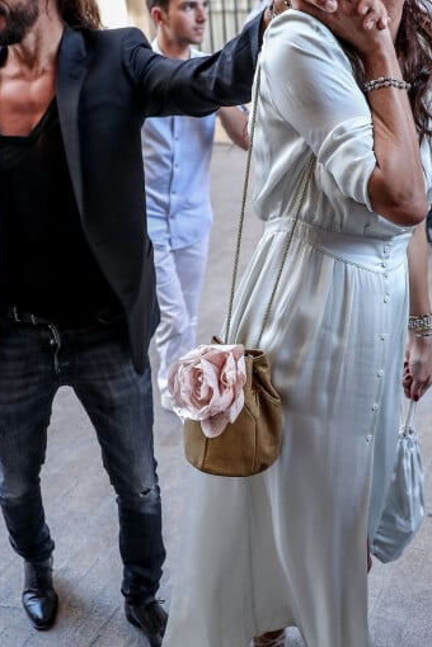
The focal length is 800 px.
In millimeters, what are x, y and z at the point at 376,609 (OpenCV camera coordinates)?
(512, 908, 2587)

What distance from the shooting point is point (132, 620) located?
2594 millimetres

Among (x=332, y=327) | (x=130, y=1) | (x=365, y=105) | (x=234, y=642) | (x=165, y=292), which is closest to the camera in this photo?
(x=365, y=105)

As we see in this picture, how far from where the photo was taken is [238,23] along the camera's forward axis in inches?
394

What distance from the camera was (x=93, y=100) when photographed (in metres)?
2.02

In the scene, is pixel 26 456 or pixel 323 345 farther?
pixel 26 456

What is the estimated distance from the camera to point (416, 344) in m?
2.15

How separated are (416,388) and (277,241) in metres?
0.68

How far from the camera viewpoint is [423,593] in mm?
2644

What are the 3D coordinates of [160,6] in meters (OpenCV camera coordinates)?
(-0.25, -1.43, 3.53)

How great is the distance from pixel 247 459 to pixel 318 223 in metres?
0.53

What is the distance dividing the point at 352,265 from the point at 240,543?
78 cm

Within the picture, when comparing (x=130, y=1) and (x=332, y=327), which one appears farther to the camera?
(x=130, y=1)

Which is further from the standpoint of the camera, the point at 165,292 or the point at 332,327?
the point at 165,292

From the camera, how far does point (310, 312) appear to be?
176 cm

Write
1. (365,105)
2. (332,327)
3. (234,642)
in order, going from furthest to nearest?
(234,642), (332,327), (365,105)

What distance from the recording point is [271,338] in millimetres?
1826

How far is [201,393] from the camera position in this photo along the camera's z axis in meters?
1.65

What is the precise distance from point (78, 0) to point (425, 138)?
40.6 inches

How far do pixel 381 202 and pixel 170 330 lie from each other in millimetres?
2434

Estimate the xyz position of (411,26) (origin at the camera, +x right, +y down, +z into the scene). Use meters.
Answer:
(0.45, -0.69, 1.80)

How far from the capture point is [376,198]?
4.73ft

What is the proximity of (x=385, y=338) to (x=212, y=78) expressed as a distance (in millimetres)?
739
